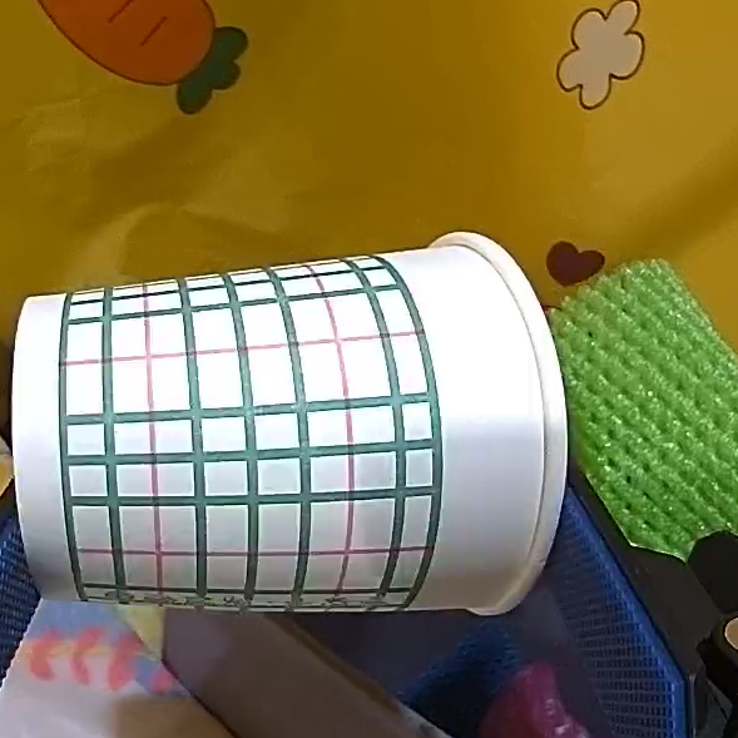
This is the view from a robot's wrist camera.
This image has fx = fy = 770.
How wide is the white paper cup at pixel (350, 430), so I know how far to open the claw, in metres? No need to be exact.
Roughly 0.05 meters.
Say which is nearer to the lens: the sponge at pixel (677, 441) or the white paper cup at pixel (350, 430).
The white paper cup.
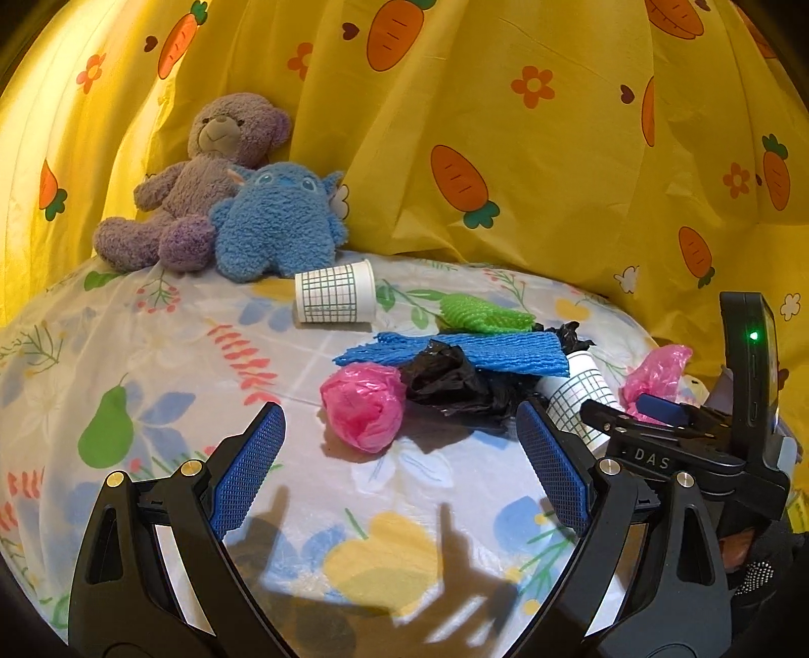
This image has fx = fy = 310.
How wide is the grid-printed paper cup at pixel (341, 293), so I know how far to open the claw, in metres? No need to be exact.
Roughly 0.05 meters.
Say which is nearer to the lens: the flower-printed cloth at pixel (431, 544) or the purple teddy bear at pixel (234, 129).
The flower-printed cloth.
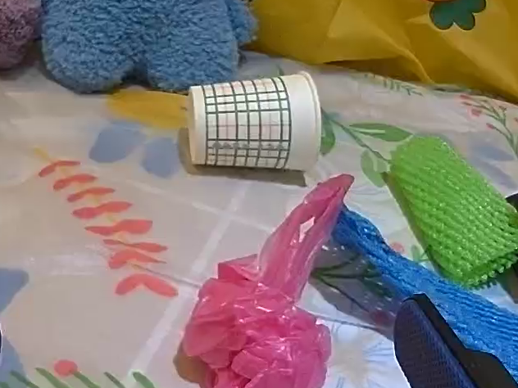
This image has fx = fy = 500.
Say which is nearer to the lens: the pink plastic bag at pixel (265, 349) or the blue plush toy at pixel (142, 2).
The pink plastic bag.
